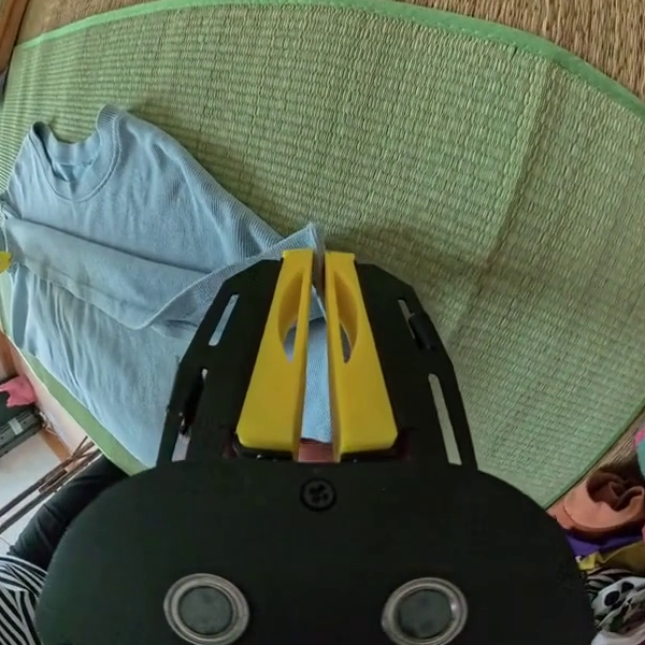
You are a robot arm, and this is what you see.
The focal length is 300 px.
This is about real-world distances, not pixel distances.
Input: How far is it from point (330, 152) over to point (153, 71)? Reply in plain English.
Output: My estimate is 20.9 centimetres.
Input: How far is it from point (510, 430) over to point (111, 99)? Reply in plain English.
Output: My estimate is 53.1 centimetres.
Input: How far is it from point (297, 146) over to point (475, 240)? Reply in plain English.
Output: My estimate is 14.4 centimetres.
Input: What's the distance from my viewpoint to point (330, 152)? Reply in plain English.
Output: 19.2 centimetres, roughly.
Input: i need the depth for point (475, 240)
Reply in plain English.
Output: Approximately 18.3 centimetres.
